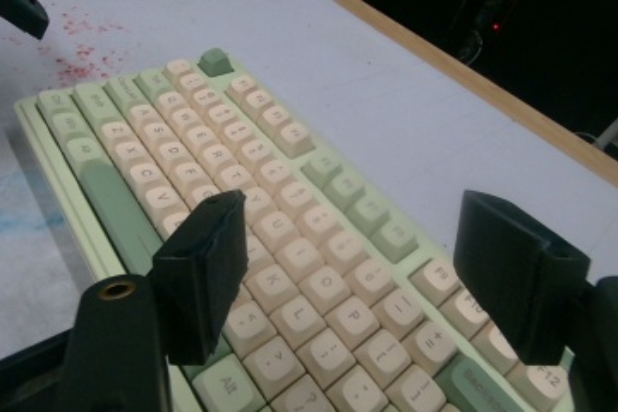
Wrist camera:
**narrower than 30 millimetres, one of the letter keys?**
yes

